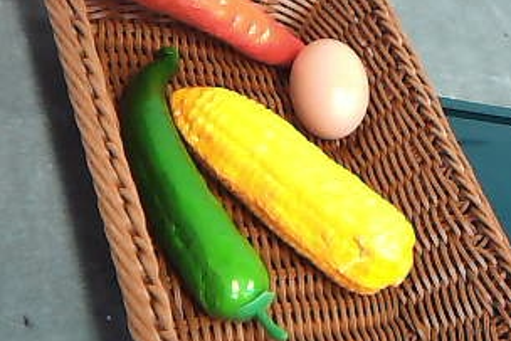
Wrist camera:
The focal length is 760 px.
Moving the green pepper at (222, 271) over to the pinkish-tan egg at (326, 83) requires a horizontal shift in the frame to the right.
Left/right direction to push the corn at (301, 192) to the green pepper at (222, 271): left.
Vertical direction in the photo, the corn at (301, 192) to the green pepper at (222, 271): down.
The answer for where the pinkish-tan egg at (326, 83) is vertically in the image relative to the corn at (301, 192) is up.
